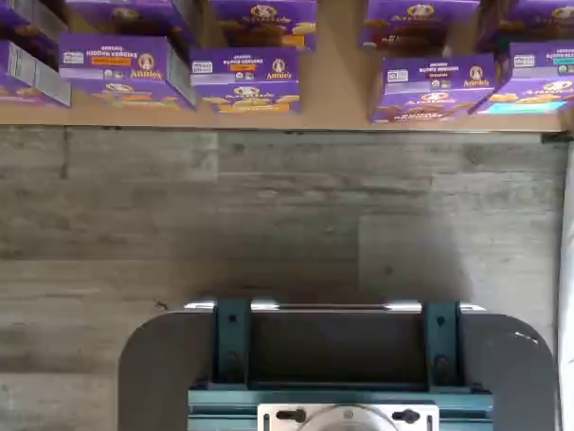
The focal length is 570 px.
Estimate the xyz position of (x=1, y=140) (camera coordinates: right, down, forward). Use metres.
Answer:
(-0.503, -0.131, 1.024)

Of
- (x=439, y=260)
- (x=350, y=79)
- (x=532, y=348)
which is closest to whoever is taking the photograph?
(x=532, y=348)

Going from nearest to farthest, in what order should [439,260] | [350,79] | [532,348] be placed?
[532,348] < [350,79] < [439,260]

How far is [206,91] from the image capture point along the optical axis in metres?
0.769

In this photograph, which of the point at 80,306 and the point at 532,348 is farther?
the point at 80,306

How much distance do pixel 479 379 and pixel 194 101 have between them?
58.0cm

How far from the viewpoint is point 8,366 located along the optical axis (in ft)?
3.345

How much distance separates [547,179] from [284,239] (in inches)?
18.15

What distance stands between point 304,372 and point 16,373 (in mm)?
623

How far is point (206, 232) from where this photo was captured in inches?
39.65

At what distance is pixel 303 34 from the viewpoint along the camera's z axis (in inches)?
33.25

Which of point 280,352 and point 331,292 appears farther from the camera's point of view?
point 331,292

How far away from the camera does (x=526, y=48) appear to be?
2.391 ft

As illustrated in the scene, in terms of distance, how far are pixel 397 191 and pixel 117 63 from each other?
50.3 cm

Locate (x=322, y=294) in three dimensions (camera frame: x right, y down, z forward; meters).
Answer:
(0.062, 0.138, 0.997)

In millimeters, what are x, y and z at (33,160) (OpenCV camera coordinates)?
(-445, -96, 1020)

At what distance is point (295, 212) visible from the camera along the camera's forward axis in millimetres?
1000

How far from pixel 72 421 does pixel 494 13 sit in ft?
3.137

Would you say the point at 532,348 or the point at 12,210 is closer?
the point at 532,348

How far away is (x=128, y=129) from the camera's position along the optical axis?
101.4 cm

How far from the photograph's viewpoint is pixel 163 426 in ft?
2.174

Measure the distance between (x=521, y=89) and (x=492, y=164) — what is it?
23.4 cm

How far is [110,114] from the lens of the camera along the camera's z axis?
37.28 inches
